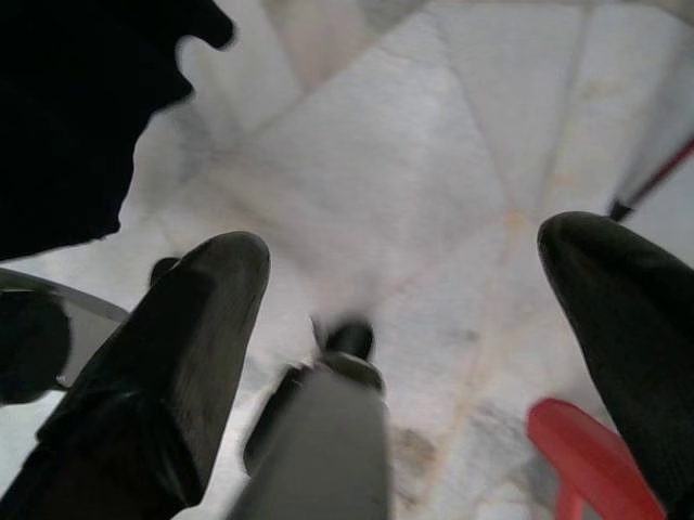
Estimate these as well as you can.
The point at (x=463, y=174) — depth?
about 63.0 cm
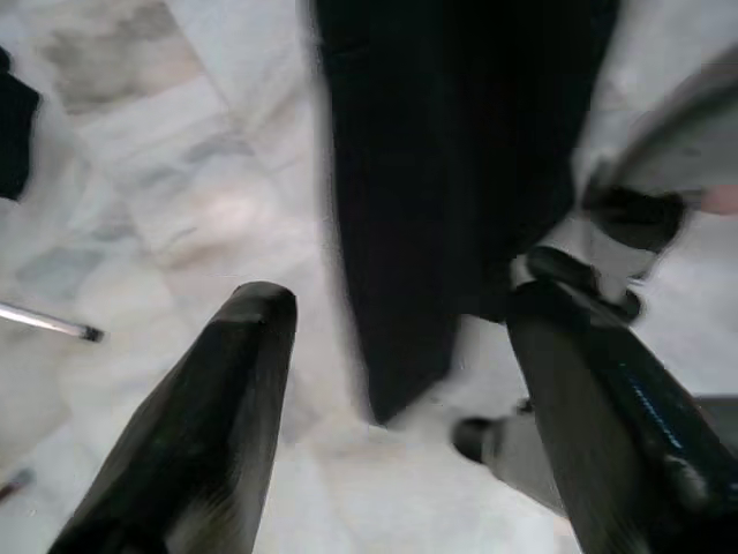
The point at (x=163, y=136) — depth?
about 92.5 cm
